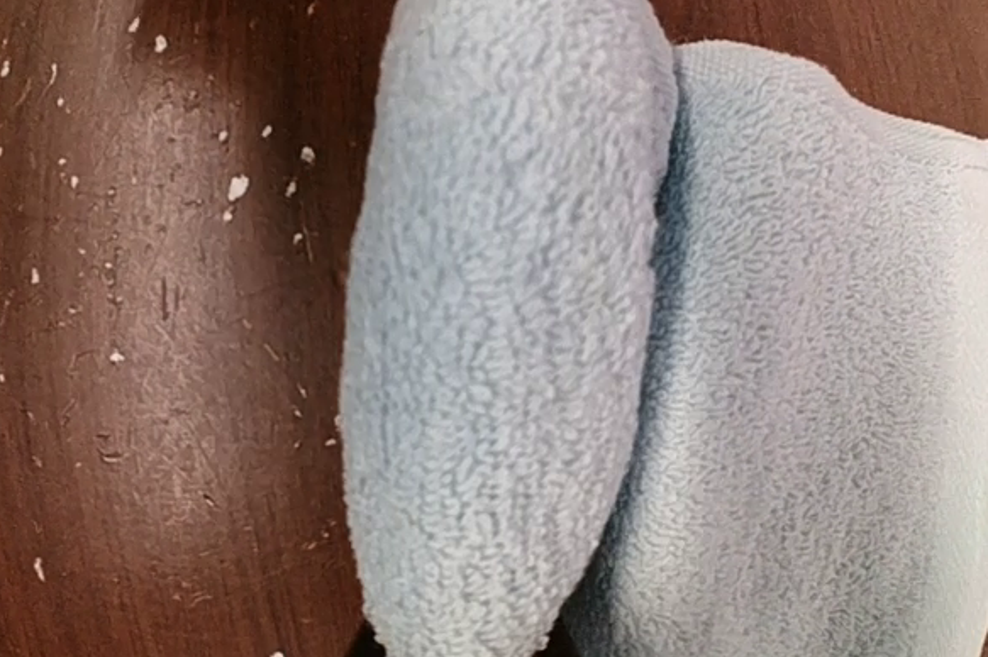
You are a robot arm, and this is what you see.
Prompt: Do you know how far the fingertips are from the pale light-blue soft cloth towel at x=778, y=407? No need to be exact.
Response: About 69 millimeters

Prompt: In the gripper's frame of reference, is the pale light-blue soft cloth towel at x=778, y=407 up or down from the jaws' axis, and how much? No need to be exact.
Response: 25 millimeters up

